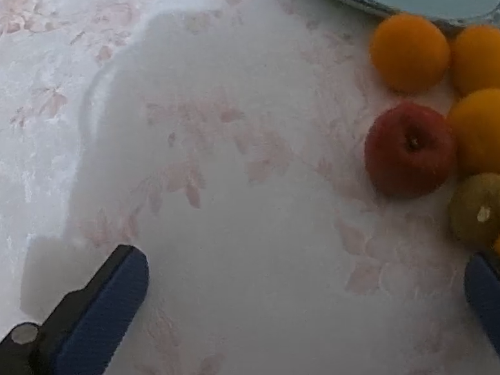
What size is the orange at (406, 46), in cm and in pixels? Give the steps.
True span ≈ 3.3 cm
Edge pixels: (389, 17), (430, 86)
Span in the image = √((430 − 389)² + (86 − 17)²) = 80 px
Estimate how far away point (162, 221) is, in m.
0.125
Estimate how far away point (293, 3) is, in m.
0.199
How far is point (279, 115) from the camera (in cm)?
15.5
